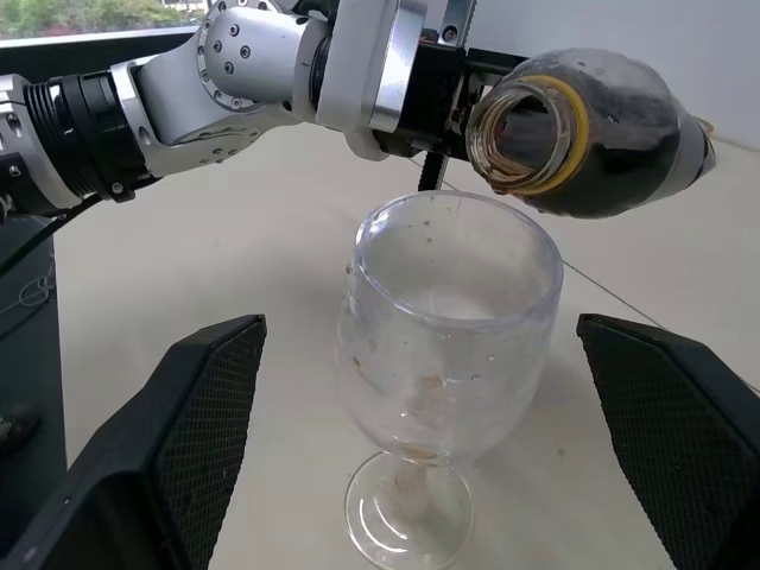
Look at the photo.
**Estimate the bottle's real width, not how big it looks in the image. I need it in meters. Answer in JSON.**
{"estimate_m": 0.062}

**I'd like the distance from the camera to the bottle. I need it in meters. Answer in JSON.**
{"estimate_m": 0.122}

